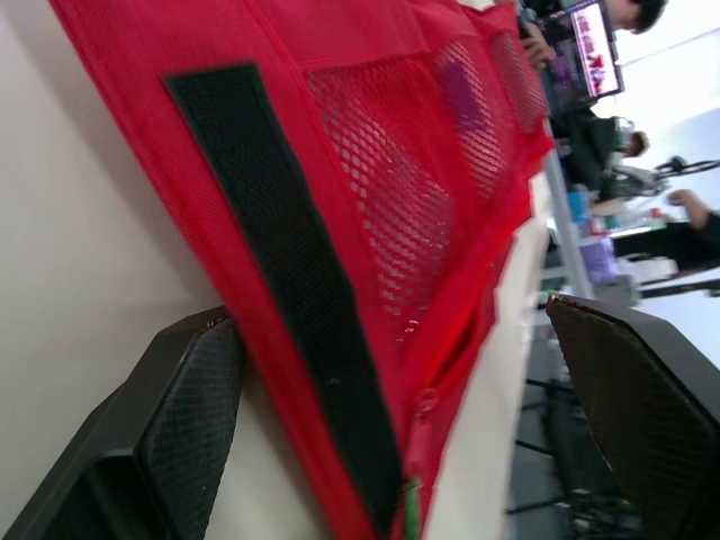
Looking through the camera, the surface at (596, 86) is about 118 cm away.
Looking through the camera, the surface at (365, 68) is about 14 cm away.
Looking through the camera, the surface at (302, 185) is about 10 cm away.
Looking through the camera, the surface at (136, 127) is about 8 cm away.
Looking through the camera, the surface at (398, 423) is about 11 cm away.
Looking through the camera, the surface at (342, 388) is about 10 cm away.
